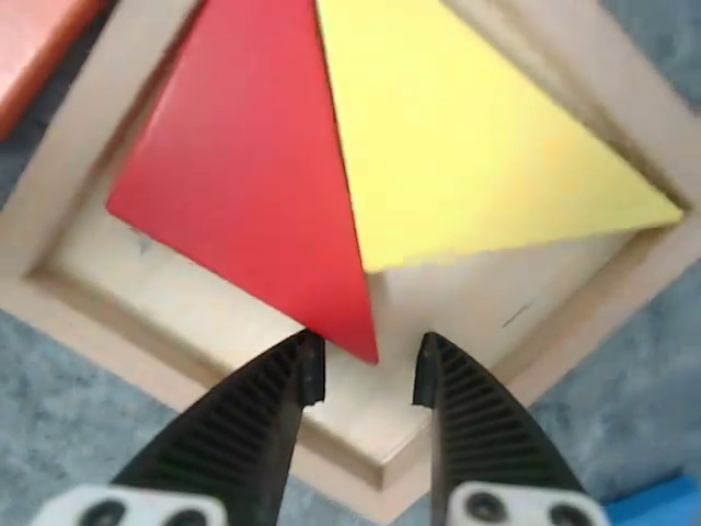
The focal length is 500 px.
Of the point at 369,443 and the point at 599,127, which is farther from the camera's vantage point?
the point at 369,443

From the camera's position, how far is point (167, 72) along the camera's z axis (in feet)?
0.381

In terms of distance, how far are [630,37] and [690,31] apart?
1.3cm

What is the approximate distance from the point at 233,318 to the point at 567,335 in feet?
0.298

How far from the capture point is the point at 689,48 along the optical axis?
10.9 cm

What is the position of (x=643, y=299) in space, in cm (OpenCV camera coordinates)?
(7.7, 1.1, 12.9)

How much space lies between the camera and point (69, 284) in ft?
0.439

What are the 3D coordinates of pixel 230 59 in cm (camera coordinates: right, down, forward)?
(-2.5, -4.3, 10.8)

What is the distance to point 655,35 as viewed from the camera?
4.25 inches

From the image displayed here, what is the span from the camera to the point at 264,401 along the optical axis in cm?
9.9

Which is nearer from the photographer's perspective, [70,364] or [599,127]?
[599,127]

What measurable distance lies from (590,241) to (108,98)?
0.122 m

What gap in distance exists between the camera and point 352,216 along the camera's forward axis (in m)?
0.124

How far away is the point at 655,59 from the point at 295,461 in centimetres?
13.6

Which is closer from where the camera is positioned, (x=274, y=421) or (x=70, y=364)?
(x=274, y=421)

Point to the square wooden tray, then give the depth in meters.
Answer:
(163, 367), 0.136 meters

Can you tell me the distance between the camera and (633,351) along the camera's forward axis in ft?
0.455

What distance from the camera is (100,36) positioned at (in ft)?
0.367
